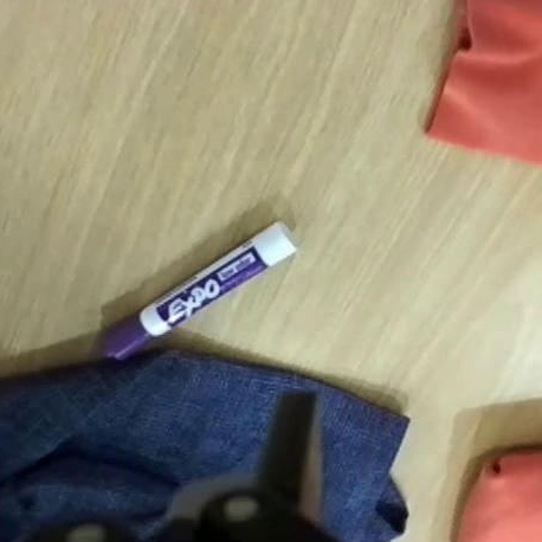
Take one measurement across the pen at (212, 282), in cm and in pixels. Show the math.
True span ≈ 11.5 cm
Opposite edges: (103, 351), (288, 236)
Apparent span = √((288 - 103)² + (351 - 236)²) = 218 px
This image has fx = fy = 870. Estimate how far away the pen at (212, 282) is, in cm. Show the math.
Depth = focal length · true span / apparent span = 870 · 11.5 / 218 = 45.9 cm
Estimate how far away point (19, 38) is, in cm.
38.5
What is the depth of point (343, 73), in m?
0.423
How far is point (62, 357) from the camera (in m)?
0.474
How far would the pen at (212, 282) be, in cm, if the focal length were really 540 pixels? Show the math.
Depth = focal length · true span / apparent span = 540 · 11.5 / 218 = 28.5 cm
